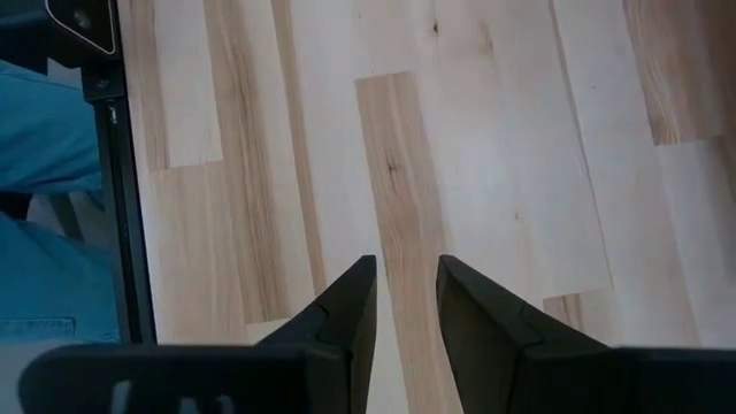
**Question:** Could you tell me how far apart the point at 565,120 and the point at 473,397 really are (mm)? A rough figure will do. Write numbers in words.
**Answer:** two hundred five millimetres

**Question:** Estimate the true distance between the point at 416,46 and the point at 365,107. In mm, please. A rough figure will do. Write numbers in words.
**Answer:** fifty-one millimetres

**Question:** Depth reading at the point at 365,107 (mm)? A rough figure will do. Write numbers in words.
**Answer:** two hundred thirty-three millimetres

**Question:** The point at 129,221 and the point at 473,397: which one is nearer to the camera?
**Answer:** the point at 473,397

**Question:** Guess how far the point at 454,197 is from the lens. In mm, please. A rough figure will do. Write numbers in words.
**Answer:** two hundred twenty-nine millimetres

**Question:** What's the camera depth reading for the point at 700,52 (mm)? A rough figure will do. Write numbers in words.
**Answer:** two hundred thirty-four millimetres

